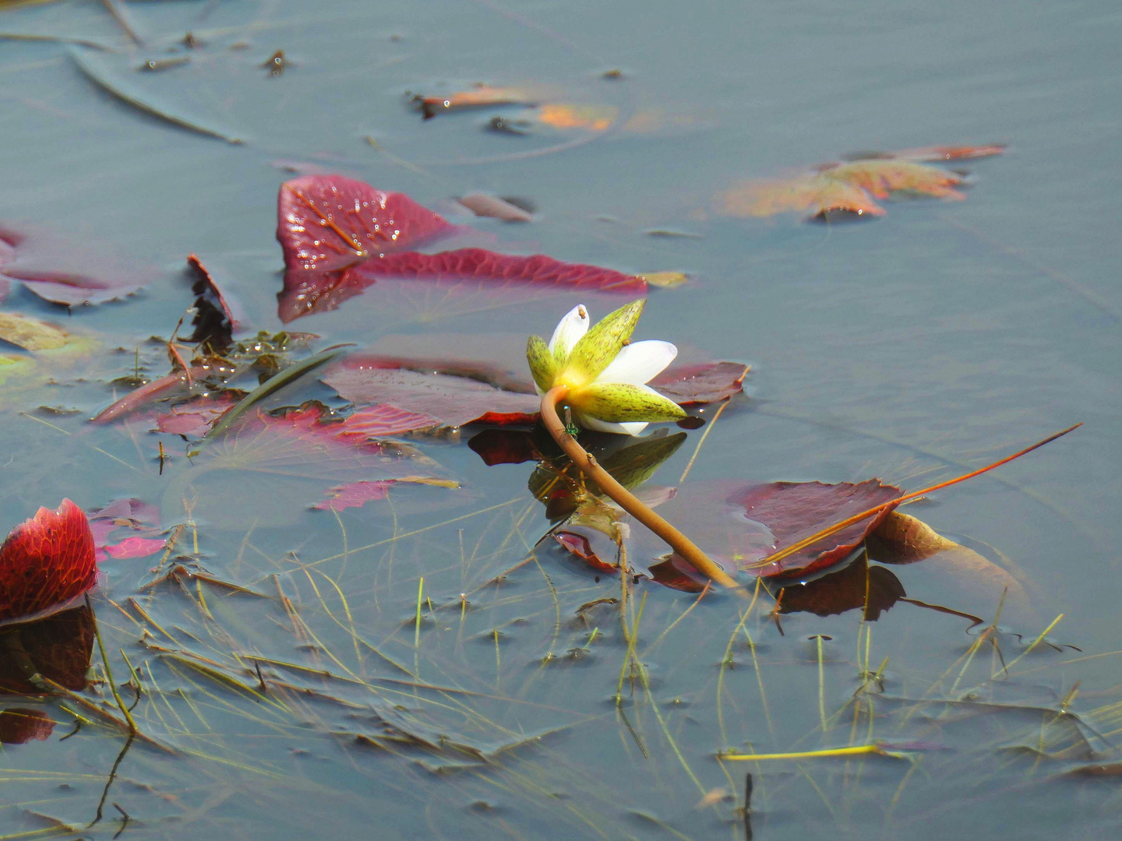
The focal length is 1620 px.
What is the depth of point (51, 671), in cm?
60.3
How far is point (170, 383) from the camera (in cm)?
75.9
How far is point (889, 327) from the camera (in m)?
0.778
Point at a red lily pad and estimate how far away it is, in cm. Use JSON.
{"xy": [449, 283], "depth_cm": 82.2}
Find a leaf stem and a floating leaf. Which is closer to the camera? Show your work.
Leaf stem: pixel (893, 504), depth ≈ 62.0 cm
Floating leaf: pixel (485, 379), depth ≈ 74.4 cm
Depths: 62.0 < 74.4
Answer: leaf stem
